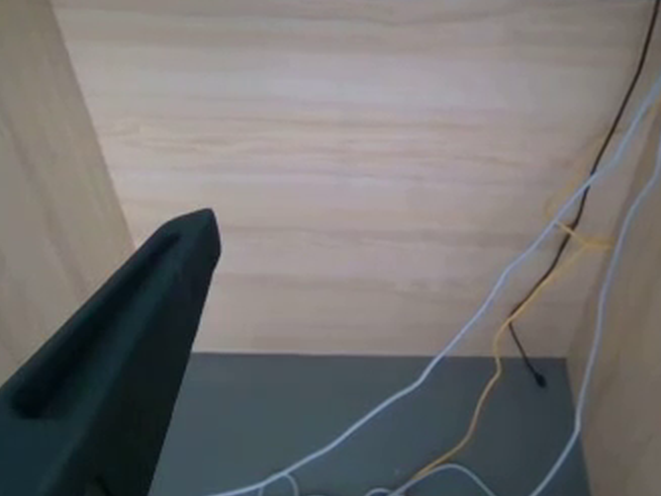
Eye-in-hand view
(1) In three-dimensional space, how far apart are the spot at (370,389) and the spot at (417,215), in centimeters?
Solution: 36.3 cm or so.
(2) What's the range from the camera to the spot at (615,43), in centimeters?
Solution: 79.3 cm, roughly.
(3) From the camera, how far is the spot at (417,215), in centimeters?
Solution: It's 101.6 cm away.
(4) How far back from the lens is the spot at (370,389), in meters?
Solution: Somewhere near 1.215 m.
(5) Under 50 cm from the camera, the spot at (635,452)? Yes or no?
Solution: no
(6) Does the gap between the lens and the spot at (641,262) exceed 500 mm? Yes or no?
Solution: yes
